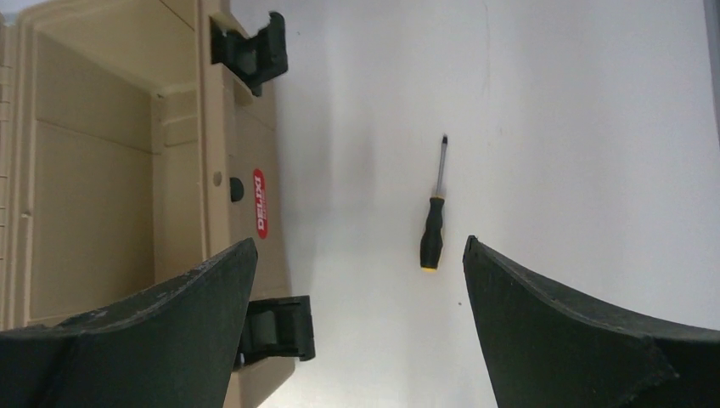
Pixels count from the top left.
Which horizontal side of the robot's hand does the screwdriver at <432, 231> occupy in the photo?
A) right
B) left
=> A
In the photo, does the bin at <188, 195> lie right or left of the screwdriver at <432, 231>?
A) left
B) right
=> A
